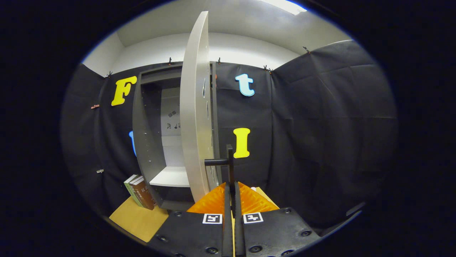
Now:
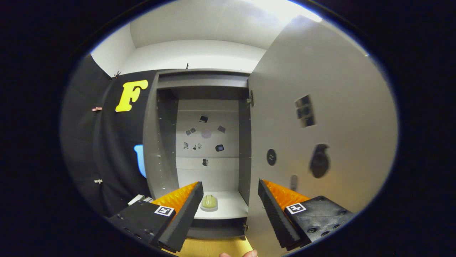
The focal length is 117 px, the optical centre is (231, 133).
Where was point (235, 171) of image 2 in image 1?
hidden
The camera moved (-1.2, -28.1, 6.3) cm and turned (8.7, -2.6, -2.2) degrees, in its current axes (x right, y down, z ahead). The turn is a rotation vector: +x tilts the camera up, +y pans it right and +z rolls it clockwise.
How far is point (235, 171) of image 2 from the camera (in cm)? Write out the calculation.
Same point in image 1: hidden, so can't triangulate
Depth by eye ≈ 60.0 cm
